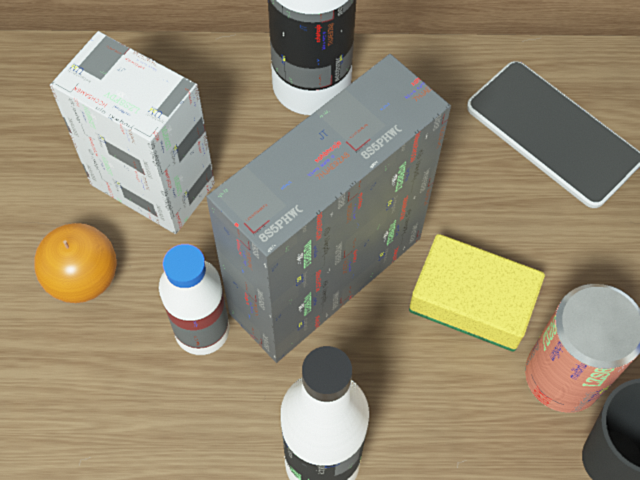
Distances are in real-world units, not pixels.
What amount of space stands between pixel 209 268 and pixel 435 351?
21.4cm

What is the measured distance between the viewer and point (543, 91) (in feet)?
3.097

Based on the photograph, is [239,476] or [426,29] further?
[426,29]

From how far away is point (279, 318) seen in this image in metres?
0.750

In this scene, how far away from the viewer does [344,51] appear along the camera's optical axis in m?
0.872

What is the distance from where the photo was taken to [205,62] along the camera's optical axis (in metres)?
0.965

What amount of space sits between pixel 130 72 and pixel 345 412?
320 millimetres

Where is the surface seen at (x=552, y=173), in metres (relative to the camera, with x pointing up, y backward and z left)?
(0.061, -0.906, -0.213)

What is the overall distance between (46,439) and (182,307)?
171 mm

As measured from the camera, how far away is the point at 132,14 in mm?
1960

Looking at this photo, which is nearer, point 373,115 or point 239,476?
point 373,115

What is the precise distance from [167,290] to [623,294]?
33.9 centimetres

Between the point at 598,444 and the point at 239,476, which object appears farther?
the point at 239,476

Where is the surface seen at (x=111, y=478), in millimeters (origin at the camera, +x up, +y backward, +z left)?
(-190, -789, 166)

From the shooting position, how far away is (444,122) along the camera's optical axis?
27.81 inches

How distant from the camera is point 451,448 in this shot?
80.2 centimetres

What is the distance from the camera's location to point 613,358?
708 millimetres
